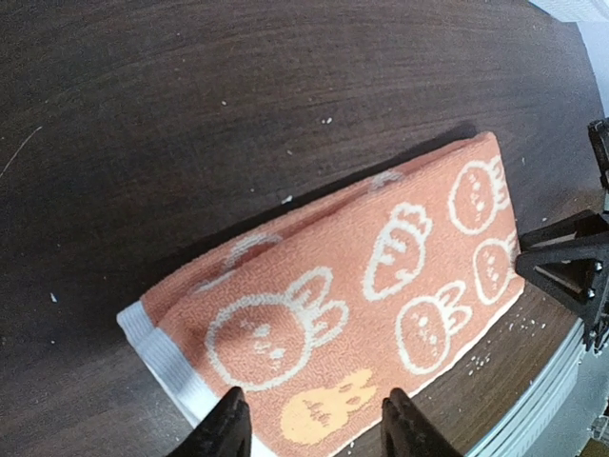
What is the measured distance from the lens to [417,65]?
0.183 metres

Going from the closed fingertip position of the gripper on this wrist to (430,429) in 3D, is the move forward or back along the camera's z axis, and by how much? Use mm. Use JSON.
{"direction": "back", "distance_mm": 27}

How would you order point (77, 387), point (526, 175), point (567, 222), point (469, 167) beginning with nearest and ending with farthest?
point (77, 387)
point (469, 167)
point (567, 222)
point (526, 175)

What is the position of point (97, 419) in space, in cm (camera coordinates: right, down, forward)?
(-10.8, 9.1, 11.8)

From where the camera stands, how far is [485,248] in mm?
199

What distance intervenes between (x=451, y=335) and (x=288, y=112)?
165 millimetres

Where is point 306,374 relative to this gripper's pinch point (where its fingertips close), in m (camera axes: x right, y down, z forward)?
(-0.004, 0.013, 0.052)

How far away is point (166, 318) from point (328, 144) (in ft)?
0.372

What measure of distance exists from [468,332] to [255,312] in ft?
0.497

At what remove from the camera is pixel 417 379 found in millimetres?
174

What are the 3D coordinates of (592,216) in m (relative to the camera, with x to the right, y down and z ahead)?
(0.226, -0.017, 0.190)

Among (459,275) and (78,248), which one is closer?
(78,248)

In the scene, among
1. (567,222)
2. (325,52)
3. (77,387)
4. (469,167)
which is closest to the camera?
(77,387)

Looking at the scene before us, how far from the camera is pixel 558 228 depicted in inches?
8.17

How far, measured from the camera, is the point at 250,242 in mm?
138

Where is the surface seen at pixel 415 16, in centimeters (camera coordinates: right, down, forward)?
(7.3, -15.7, 18.2)

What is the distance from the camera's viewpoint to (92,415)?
0.385ft

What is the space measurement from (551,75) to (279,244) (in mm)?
381

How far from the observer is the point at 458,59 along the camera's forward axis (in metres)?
0.200

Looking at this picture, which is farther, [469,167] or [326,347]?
[469,167]

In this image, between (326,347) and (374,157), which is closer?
(326,347)

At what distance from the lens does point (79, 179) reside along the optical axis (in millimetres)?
113

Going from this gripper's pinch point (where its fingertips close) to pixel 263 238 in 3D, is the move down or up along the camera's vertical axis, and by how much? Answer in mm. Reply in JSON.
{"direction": "up", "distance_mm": 53}

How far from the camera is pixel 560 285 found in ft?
0.603

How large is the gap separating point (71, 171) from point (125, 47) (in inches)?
2.49

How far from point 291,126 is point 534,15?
0.376 m

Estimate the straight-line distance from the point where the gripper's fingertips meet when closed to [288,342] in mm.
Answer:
46
